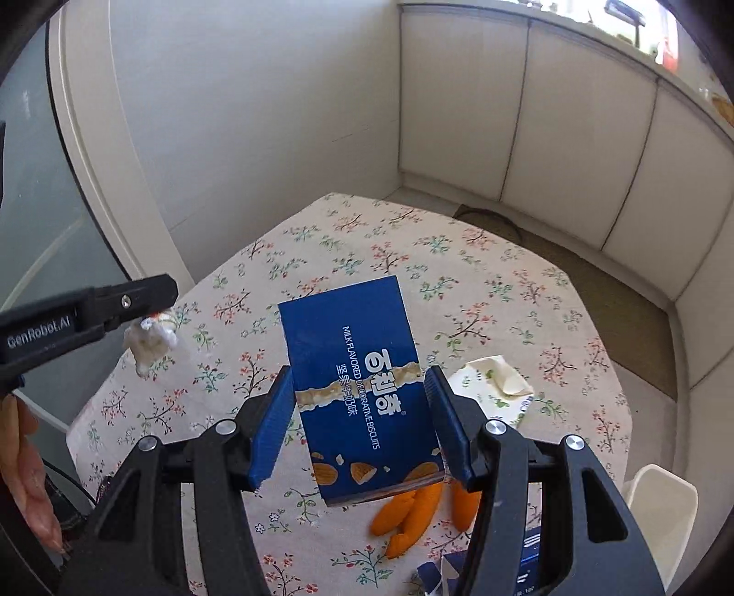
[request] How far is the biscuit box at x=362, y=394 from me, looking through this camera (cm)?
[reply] 11.0 centimeters
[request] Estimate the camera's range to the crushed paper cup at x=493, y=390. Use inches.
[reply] 9.2 inches
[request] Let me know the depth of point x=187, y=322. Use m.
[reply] 0.318 meters
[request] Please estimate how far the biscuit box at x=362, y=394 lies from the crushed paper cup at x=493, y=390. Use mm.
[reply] 178 millimeters
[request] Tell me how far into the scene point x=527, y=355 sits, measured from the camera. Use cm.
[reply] 27.9 centimeters
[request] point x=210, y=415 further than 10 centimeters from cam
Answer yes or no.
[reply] yes
